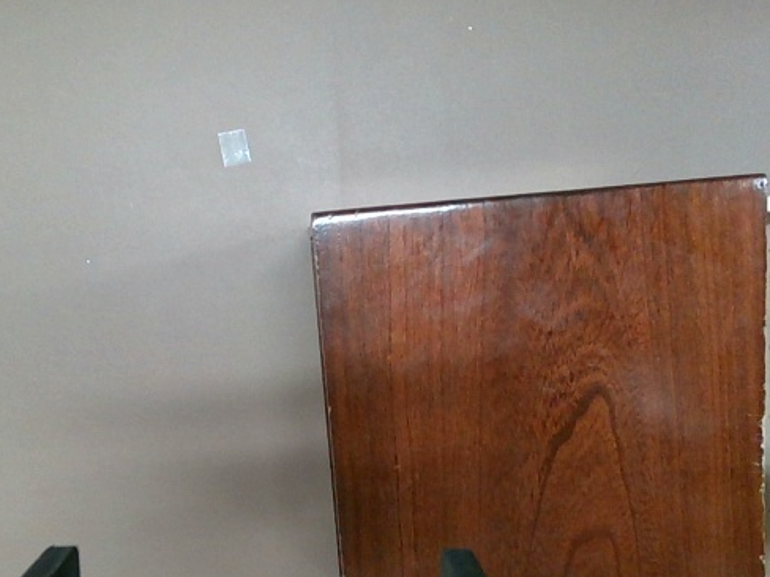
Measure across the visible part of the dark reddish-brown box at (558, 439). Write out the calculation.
Physical span ≈ 25.7 cm
Opposite edges: (328, 439), (761, 439)
Span in pixels = 761 - 328 = 433 px
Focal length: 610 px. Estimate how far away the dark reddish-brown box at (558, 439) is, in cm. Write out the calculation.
Distance from the camera = focal length × physical span / span in pixels = 610 × 25.7 / 433 = 36.2 cm
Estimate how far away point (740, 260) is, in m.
0.346
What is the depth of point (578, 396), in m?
0.356
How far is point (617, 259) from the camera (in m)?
0.346
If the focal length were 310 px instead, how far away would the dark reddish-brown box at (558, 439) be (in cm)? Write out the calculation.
Distance from the camera = focal length × physical span / span in pixels = 310 × 25.7 / 433 = 18.4 cm
